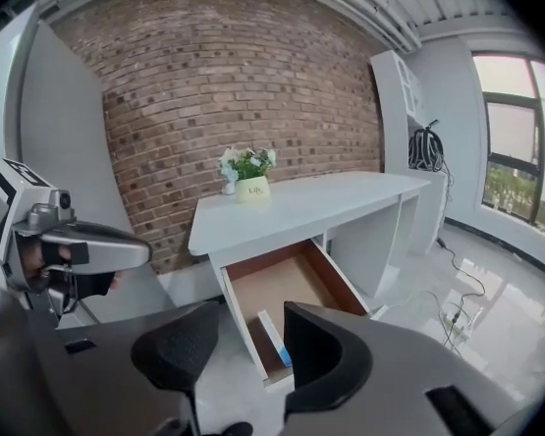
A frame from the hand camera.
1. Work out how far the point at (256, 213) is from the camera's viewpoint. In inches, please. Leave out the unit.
15.3
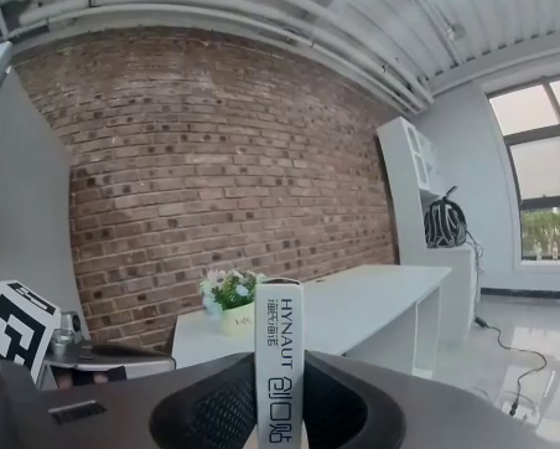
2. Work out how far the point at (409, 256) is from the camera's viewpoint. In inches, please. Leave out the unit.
56.5
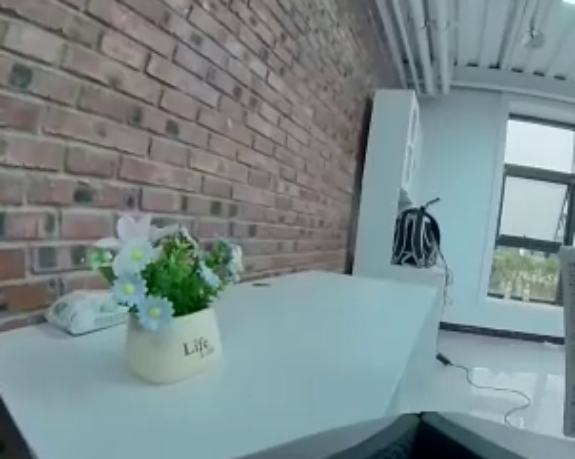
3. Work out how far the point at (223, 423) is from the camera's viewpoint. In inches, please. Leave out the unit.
10.6
